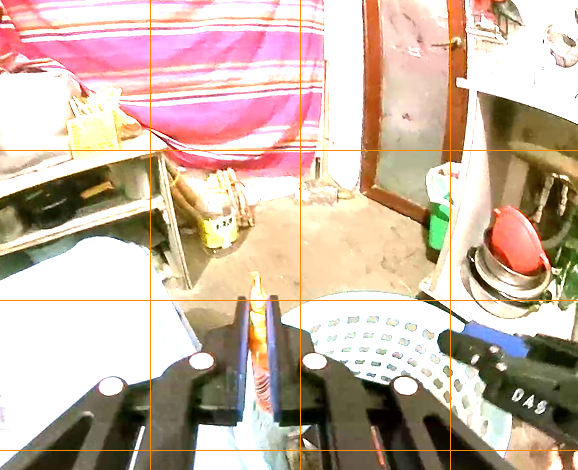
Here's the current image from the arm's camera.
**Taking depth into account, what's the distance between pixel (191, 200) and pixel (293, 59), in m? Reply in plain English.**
0.88 metres

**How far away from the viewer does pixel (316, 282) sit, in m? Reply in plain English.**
Roughly 1.14 metres.

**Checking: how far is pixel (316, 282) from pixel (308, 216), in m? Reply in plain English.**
0.54 metres or so.

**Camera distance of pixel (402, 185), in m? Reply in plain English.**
It's about 1.58 metres away.

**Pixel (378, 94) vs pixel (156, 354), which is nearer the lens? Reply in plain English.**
The nearer one is pixel (156, 354).

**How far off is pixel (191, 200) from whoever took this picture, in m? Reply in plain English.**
1.23 metres from the camera.

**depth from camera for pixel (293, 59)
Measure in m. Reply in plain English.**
Approximately 1.32 metres.

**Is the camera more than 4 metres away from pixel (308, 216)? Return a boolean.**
false

